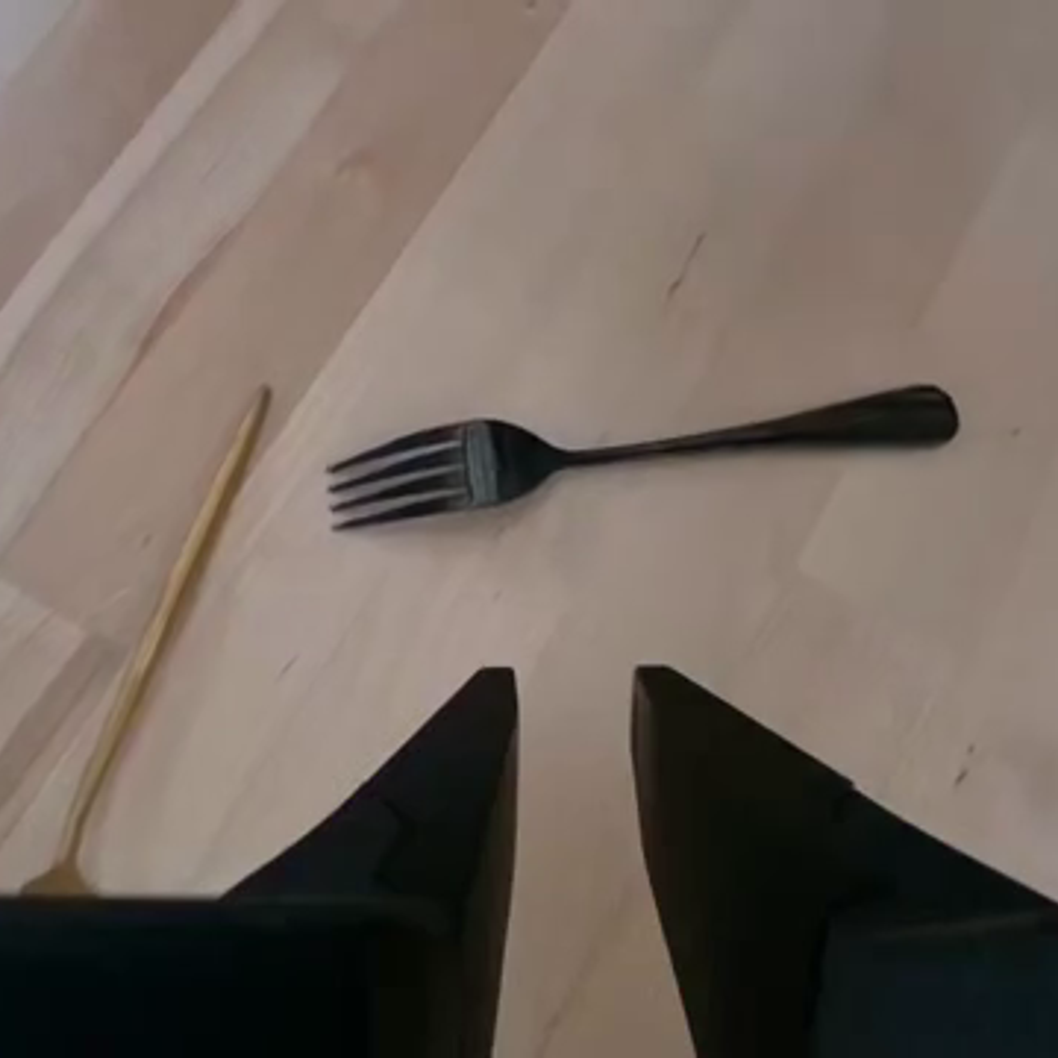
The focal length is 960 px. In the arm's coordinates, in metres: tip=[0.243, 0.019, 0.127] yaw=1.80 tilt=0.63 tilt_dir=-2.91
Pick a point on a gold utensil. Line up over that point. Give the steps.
Gold utensil: pixel (157, 639)
Going straight down, the gripper lands at: (523, 767)
Offset right in the image: about -0.098 m
Offset up in the image: about 0.033 m
Image right, in the arm's axes = (cos(yaw), sin(yaw)) = (cos(1.80), sin(1.80)) = (-0.227, 0.974)
Image up, in the arm's axes = (-sin(yaw), cos(yaw)) = (-0.974, -0.227)
Move = offset right * image right + offset up * image up = -0.098 * (-0.227, 0.974) + 0.033 * (-0.974, -0.227) = (-0.010, -0.103) m
Target = tip + move = (0.243, 0.019) + (-0.010, -0.103) = (0.233, -0.084) m
Length of the move = sqrt((-0.010)^2 + (-0.103)^2) = 0.103 m
Lined up before the move (within 0.02 m)? 0.103 >= 0.02, so no
